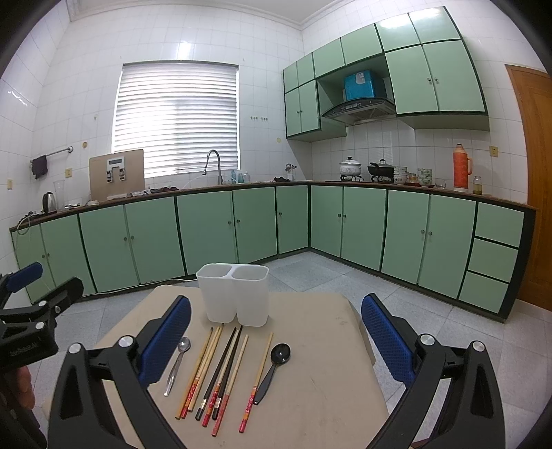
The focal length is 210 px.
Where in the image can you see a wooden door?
(533, 180)

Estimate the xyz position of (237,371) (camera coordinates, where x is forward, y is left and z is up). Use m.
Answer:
(0.307, 0.066, -0.234)

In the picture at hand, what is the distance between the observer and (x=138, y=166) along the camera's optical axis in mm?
1497

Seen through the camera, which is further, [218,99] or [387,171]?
[218,99]

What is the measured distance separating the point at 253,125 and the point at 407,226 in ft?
6.62

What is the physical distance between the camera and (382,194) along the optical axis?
151.0 centimetres

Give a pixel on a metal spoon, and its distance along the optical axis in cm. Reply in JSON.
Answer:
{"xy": [178, 363], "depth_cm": 31.1}

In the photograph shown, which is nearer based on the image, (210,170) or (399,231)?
(399,231)

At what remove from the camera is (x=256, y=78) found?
7.146 feet

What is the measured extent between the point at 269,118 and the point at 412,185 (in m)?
1.89

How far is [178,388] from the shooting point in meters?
0.25

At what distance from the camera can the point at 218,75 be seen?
6.335ft

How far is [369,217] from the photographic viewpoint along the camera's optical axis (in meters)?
1.66

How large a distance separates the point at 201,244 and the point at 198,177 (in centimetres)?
82.5

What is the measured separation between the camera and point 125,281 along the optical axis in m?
1.41

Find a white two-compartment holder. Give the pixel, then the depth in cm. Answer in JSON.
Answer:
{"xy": [235, 294], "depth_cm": 41.7}

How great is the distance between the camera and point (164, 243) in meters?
1.56

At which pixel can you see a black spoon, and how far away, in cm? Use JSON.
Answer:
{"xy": [274, 366], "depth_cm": 31.6}

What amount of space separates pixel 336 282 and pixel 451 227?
1000mm

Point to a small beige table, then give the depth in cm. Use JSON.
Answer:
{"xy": [321, 383], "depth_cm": 27.4}

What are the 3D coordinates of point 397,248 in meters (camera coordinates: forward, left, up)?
(1.473, -0.951, -0.104)

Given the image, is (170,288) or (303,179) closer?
(170,288)
